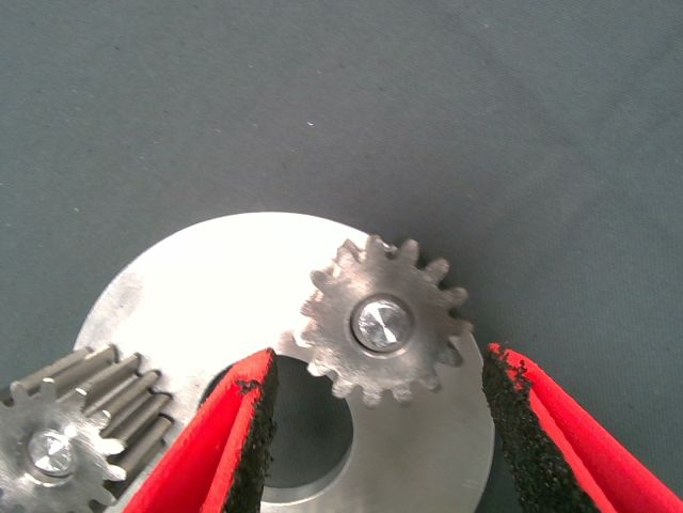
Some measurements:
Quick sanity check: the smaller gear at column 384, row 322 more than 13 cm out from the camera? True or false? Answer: false
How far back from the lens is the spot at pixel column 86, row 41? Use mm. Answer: 127 mm
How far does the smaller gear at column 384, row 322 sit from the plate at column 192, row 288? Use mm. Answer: 65 mm
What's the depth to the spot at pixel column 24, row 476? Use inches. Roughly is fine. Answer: 4 in
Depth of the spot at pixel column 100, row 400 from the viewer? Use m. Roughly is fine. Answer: 0.11 m
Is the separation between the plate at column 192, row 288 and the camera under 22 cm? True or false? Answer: true
